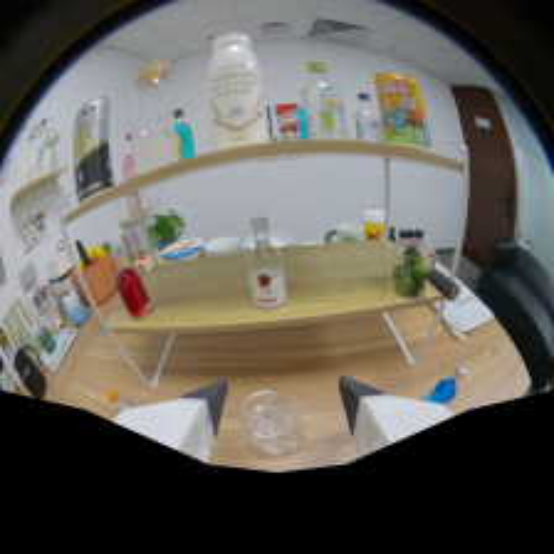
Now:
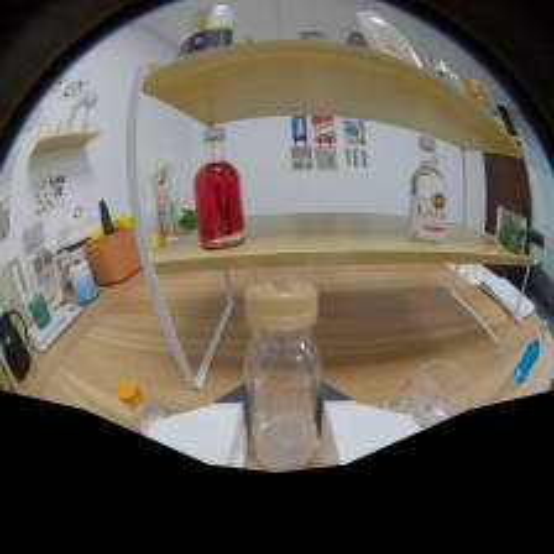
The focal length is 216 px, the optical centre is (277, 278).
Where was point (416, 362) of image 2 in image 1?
[303, 376]
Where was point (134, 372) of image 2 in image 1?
[118, 379]
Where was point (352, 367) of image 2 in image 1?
[249, 376]
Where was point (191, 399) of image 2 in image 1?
[150, 395]
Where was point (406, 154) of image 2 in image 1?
hidden
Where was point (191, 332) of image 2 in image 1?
[152, 347]
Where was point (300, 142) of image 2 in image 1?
hidden
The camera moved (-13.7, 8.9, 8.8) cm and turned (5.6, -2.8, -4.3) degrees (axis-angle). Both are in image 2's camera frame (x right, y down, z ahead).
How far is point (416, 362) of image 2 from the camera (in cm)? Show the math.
Same point in image 1: (303, 376)
Lens distortion: too large to triangulate
Depth ≈ 22.5 cm
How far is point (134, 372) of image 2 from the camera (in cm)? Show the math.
Same point in image 1: (118, 379)
Lens distortion: too large to triangulate
Depth ≈ 23.4 cm
